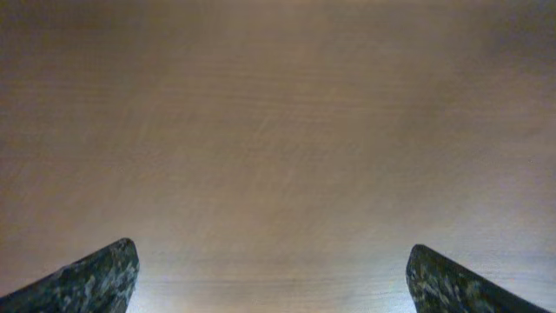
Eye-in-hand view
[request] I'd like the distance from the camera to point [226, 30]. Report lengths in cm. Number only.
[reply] 25
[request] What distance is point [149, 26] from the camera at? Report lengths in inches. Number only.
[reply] 10
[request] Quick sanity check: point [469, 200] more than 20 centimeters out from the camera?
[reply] yes
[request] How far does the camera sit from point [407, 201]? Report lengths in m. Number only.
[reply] 0.25
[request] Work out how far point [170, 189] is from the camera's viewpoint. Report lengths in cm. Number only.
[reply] 26
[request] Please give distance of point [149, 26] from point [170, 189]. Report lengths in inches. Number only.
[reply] 6
